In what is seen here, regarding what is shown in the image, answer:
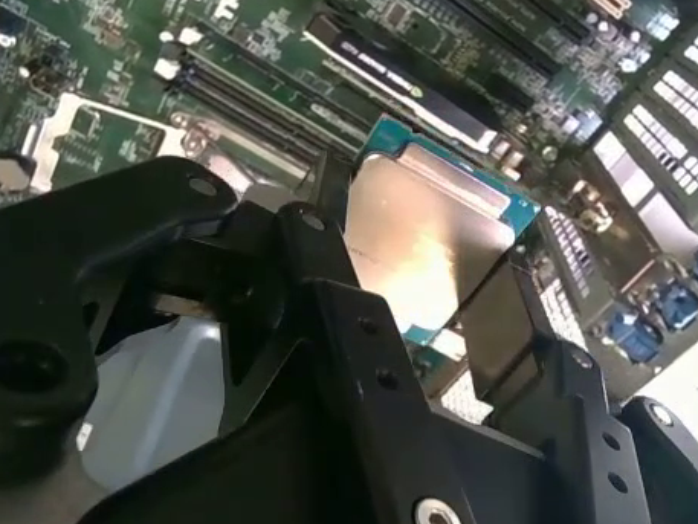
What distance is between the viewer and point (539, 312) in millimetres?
132

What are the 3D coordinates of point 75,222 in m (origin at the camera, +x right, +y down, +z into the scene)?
(-0.037, -0.006, 0.086)

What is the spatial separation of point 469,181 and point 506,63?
7.30 inches

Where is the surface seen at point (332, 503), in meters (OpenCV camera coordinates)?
(-0.002, 0.028, 0.070)

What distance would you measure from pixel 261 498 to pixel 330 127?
10.65 inches

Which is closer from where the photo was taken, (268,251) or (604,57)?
(268,251)

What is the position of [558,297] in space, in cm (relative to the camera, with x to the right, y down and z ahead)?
(11.2, 1.9, 31.6)

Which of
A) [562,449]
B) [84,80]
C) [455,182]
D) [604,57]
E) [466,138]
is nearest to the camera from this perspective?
[562,449]

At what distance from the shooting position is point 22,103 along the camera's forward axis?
32.7cm

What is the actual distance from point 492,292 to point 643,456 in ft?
0.178

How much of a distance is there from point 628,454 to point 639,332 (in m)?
0.167

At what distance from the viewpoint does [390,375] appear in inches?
3.18

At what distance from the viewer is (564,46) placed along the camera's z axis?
0.289 metres

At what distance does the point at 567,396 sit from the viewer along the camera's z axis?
99 mm

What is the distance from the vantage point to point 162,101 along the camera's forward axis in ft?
1.051

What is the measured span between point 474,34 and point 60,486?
0.278m

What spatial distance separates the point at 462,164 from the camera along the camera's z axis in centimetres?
13.6

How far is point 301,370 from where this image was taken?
88 mm

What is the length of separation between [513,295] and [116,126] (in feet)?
0.863

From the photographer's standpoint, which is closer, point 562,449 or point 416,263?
point 562,449

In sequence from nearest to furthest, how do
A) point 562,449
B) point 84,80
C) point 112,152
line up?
point 562,449 → point 84,80 → point 112,152

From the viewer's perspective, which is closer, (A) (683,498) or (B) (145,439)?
(A) (683,498)

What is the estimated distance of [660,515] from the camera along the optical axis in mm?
96
